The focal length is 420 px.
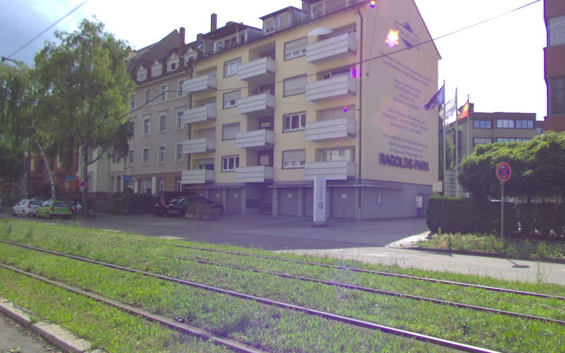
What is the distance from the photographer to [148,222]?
30.2m

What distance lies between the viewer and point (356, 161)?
91.6ft

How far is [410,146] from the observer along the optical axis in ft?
106

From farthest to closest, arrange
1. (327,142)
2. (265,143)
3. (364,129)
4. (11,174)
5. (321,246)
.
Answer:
(11,174)
(265,143)
(327,142)
(364,129)
(321,246)

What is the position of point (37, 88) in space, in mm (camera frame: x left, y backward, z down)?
(19159, -34882, -6716)

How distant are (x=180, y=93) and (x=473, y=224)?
114 feet

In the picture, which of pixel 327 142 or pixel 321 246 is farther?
pixel 327 142

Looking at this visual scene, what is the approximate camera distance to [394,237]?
694 inches

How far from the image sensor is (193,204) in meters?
31.1

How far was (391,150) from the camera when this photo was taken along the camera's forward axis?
30123 millimetres

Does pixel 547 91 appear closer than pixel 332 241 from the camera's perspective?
No

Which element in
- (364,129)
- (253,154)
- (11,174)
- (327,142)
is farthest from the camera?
(11,174)

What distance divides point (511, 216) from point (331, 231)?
8722mm

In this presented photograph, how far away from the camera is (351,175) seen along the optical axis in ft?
90.9

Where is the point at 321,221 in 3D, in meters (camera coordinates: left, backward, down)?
(-2.24, -23.65, 2.53)

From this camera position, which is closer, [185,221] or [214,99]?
[185,221]

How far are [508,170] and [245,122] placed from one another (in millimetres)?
25965

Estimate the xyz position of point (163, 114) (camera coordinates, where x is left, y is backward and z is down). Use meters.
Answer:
(12.38, -45.35, -6.33)

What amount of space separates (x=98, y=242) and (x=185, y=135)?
28924 millimetres

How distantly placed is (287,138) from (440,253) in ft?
67.5

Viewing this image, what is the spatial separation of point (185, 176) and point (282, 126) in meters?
12.1

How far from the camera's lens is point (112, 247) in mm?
12276

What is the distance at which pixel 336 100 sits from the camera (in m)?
29.3
